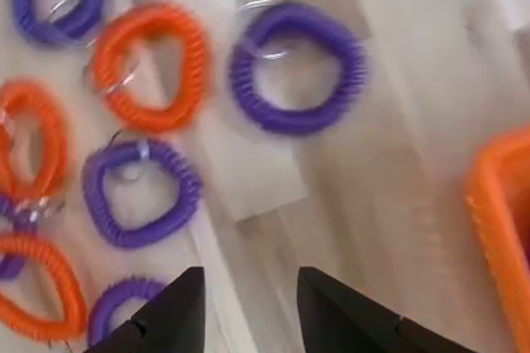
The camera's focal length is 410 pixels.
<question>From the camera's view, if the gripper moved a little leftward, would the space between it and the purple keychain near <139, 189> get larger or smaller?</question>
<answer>smaller</answer>
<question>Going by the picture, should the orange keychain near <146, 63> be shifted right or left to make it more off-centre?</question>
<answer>left</answer>
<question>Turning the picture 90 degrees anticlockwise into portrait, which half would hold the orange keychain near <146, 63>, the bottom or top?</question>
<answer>bottom</answer>
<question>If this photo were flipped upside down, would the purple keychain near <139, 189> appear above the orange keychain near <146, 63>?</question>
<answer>yes</answer>
